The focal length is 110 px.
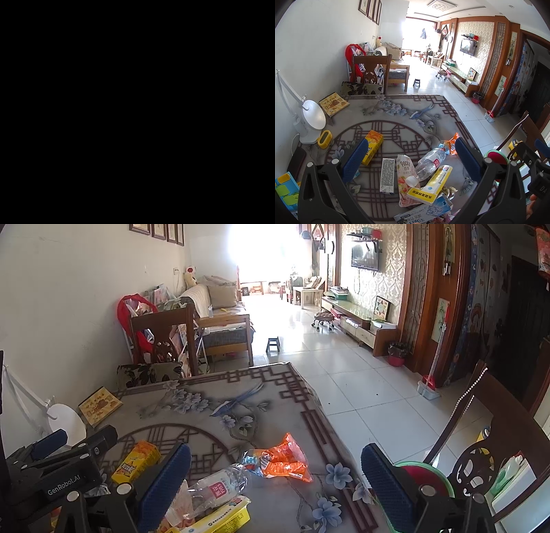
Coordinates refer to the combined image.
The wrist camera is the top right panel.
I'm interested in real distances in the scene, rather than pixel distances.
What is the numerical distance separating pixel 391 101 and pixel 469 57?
310.8 cm

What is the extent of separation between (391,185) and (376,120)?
1.048ft

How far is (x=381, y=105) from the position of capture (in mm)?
583

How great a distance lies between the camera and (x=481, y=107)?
2.172 metres

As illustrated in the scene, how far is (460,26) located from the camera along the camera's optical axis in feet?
8.676

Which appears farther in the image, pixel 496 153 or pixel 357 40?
pixel 357 40

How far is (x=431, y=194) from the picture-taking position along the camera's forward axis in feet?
0.604

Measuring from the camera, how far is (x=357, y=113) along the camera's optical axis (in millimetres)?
504

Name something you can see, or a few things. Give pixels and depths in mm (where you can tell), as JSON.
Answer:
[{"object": "yellow-white tube box", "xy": [431, 184], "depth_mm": 216}, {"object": "orange wrapper", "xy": [451, 144], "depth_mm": 354}, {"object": "clear plastic bottle", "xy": [429, 162]}, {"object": "patterned table", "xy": [395, 119], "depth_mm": 509}, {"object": "blue-white box", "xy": [426, 212]}, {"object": "small grey carton", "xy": [387, 175], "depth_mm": 246}]

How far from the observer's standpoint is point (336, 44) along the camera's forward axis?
0.618m

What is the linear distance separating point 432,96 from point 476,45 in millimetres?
2846

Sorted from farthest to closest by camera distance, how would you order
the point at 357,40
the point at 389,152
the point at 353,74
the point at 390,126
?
the point at 357,40, the point at 353,74, the point at 390,126, the point at 389,152

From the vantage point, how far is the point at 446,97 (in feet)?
7.628

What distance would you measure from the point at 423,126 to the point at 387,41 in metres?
3.461

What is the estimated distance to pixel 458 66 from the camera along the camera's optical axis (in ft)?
10.526

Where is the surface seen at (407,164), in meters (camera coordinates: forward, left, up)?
(0.270, 0.013, -0.158)

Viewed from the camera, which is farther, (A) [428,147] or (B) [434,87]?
(B) [434,87]

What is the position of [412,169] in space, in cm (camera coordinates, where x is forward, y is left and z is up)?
(26.0, -0.3, -17.3)
